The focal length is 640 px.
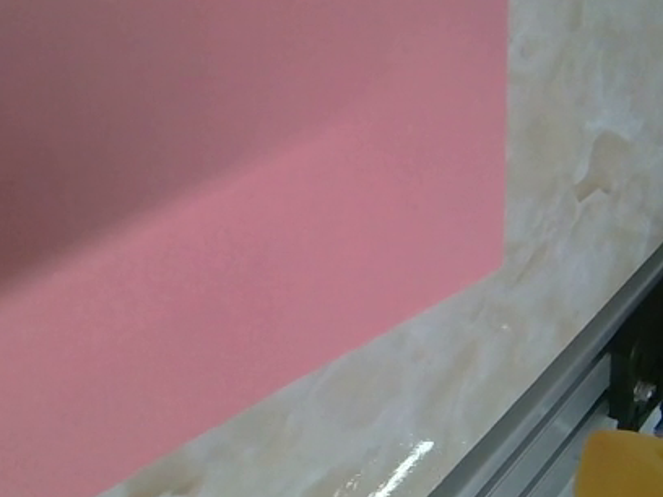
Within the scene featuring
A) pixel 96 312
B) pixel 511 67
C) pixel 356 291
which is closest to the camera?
pixel 96 312

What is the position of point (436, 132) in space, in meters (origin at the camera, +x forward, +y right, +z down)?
(0.182, 0.029, -0.033)

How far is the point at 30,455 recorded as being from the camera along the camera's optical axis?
0.118 metres

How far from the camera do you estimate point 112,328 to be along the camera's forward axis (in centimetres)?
12.4

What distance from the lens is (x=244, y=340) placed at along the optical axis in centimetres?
15.0

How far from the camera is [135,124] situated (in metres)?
0.117

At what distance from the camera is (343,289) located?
0.171 m

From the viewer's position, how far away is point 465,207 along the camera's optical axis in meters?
0.202

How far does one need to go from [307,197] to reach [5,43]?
76 millimetres

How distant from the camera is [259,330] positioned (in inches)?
5.99

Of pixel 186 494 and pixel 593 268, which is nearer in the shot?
pixel 186 494

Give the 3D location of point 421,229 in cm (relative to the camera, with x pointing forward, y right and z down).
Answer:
(18.8, 2.6, -0.6)

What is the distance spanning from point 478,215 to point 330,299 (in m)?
0.067

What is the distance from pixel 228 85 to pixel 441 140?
0.251 feet

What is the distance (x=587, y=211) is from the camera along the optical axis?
0.268 m

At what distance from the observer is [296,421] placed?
0.170 metres

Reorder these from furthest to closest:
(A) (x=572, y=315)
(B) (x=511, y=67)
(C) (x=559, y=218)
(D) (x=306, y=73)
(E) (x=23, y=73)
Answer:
(A) (x=572, y=315) > (C) (x=559, y=218) > (B) (x=511, y=67) > (D) (x=306, y=73) > (E) (x=23, y=73)

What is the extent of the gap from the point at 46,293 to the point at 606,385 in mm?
300

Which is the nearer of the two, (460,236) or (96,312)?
(96,312)

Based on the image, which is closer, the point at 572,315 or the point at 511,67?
the point at 511,67

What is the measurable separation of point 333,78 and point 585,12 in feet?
0.411

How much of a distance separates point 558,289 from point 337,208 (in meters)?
0.140

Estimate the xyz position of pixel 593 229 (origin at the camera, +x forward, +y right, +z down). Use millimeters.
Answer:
(276, 109, -8)
